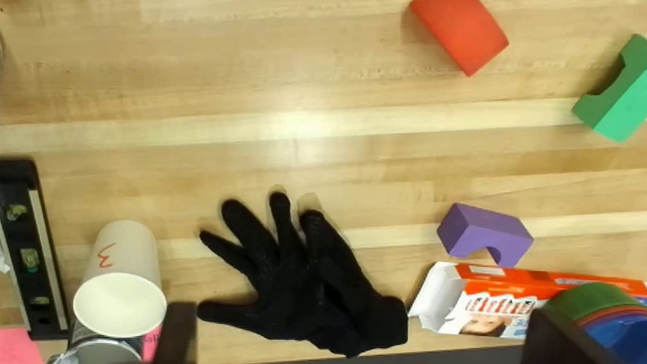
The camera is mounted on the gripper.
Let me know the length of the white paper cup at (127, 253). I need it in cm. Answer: 11 centimeters
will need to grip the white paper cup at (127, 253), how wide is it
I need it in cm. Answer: 7 centimeters
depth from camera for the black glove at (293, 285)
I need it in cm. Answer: 59 centimeters
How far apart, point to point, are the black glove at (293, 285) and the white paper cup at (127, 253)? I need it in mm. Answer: 170 millimeters
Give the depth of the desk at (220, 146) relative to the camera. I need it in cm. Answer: 53 centimeters
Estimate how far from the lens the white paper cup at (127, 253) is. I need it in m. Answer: 0.52 meters
